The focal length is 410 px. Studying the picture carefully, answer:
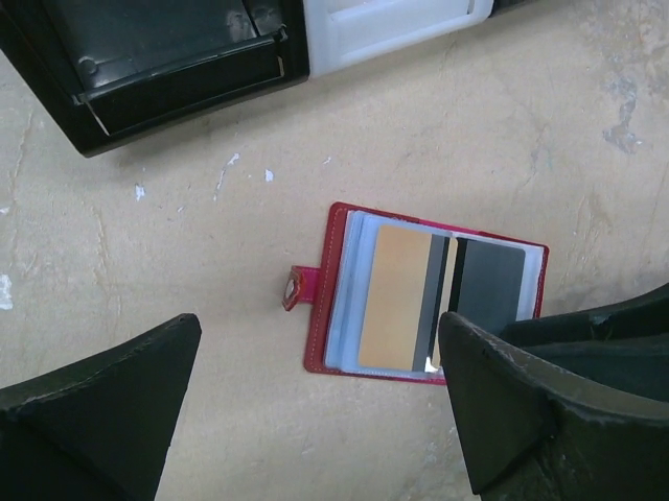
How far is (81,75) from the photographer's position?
21.1 cm

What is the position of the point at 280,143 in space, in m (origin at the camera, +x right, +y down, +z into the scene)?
(-0.035, -0.066, 0.241)

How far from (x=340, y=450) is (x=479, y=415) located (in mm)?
167

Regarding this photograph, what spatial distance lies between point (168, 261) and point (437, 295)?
160 mm

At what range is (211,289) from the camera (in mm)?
231

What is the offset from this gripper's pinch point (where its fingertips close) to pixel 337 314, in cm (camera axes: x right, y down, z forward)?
(0.7, 1.1, 9.2)

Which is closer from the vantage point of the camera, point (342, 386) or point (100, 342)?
point (100, 342)

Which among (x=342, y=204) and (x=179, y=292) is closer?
(x=179, y=292)

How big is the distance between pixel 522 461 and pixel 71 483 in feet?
0.292

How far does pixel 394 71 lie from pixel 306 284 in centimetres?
14.7

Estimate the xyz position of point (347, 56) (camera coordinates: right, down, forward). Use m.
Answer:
(0.004, -0.106, 0.217)

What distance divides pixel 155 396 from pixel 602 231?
31.9cm

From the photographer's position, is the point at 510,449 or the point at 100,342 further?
the point at 100,342

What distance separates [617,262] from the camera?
30.6 cm

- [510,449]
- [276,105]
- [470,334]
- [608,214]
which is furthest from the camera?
[608,214]

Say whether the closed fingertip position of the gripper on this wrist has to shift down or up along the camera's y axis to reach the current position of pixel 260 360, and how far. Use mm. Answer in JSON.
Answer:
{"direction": "down", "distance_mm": 38}

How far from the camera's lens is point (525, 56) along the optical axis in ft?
0.938

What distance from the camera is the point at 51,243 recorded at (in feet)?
0.688

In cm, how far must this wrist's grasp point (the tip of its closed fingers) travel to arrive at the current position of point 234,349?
10.5

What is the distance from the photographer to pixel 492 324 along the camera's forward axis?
0.267 metres

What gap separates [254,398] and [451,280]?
0.139 m

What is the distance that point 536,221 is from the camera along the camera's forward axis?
11.32 inches

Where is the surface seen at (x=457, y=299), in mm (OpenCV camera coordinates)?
(75, 29, 258)

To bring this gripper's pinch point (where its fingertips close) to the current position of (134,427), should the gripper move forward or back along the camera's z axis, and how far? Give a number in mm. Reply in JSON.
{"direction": "back", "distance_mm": 49}

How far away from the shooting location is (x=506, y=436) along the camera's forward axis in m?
0.091

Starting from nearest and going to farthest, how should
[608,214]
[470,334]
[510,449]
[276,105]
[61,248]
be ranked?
[510,449]
[470,334]
[61,248]
[276,105]
[608,214]

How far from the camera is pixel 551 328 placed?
0.238m
